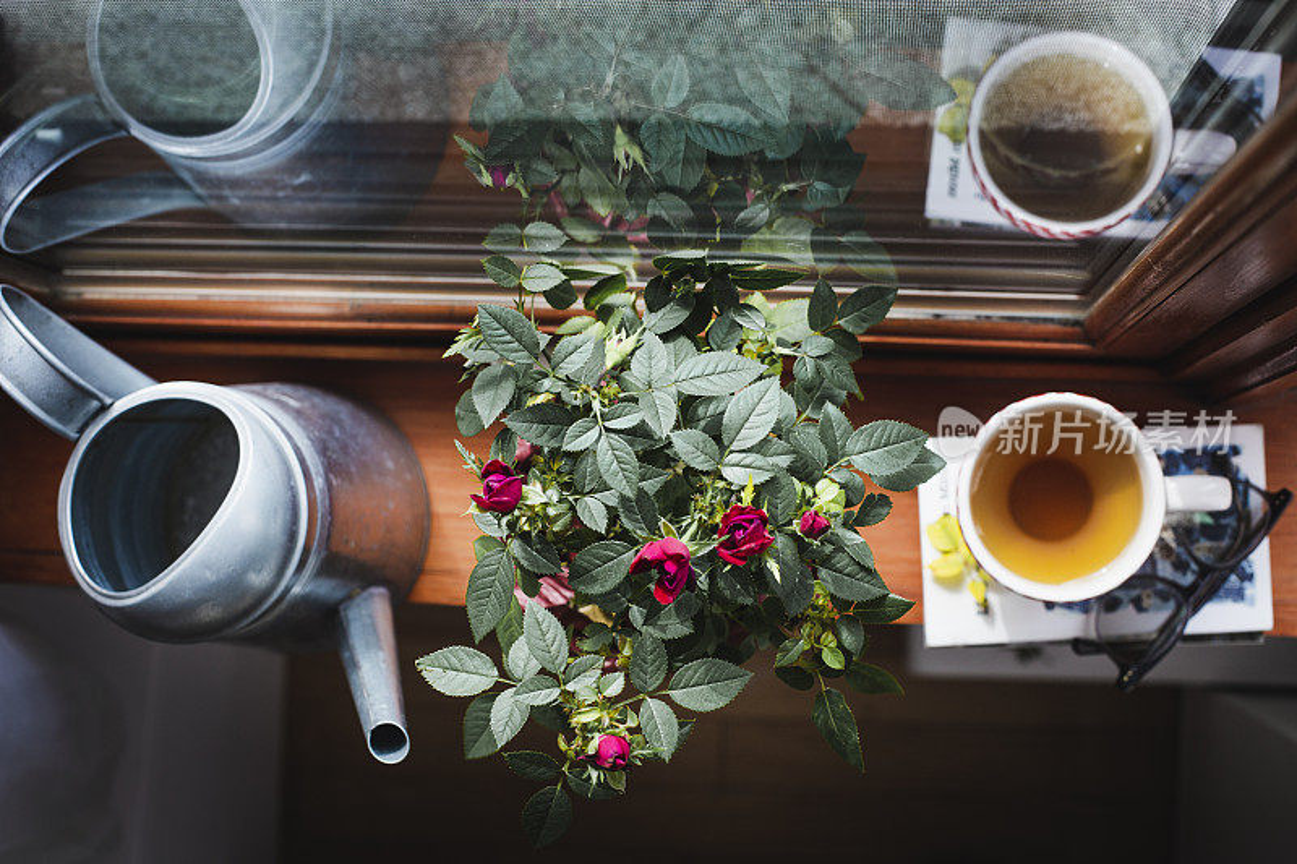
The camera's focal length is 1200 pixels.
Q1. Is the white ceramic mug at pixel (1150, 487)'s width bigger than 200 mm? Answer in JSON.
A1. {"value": false}

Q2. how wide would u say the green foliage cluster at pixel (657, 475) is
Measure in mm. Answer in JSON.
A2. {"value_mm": 232}

